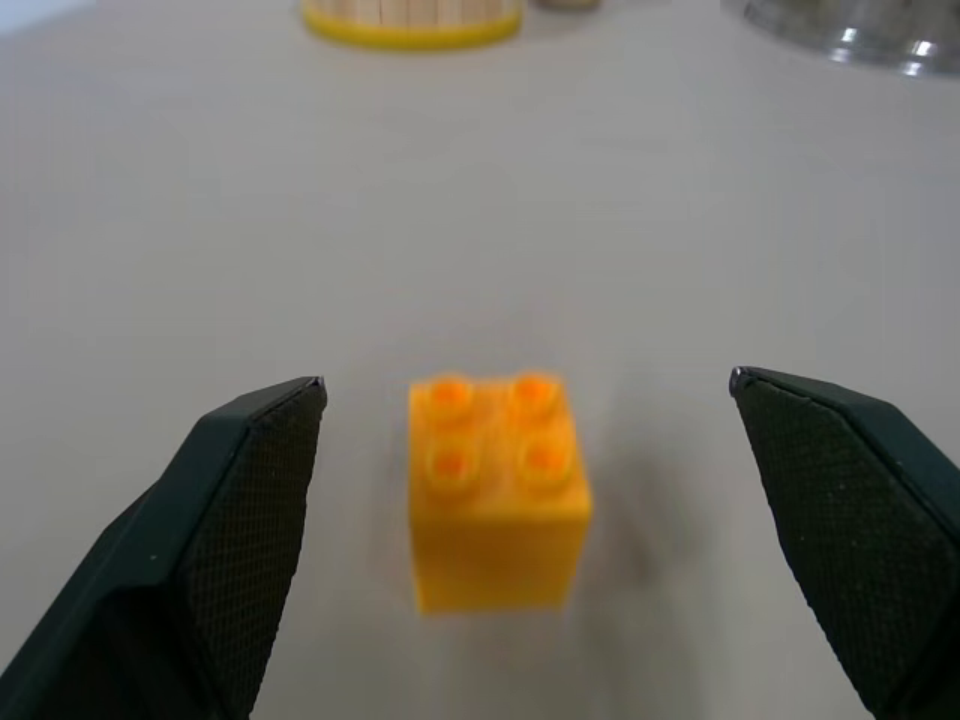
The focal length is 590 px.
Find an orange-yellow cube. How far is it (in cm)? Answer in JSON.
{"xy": [497, 491], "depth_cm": 10.7}
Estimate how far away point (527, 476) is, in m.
0.107
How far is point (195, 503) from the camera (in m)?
0.061
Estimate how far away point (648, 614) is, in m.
0.125
